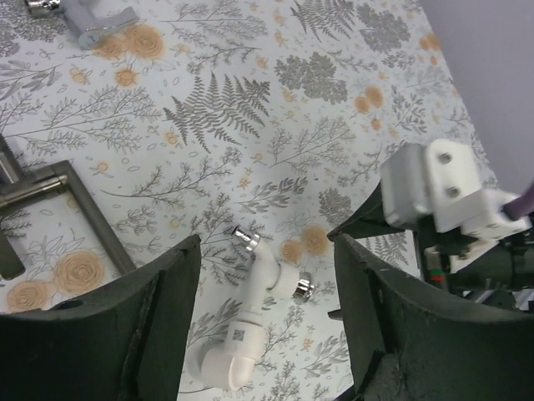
(1) Which way would a fan aimed from the dull metal T-tool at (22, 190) at the shiny silver cap at (304, 290) push the air, left or right as seen by the camera?
Solution: Right
(2) If the image is covered over from the top downward, is the dull metal T-tool hidden before the shiny silver cap at (304, 290)?
Solution: Yes
(3) Which half of the photo would a careless crop have to discard to lose the dull metal T-tool, left or right?
Solution: Left
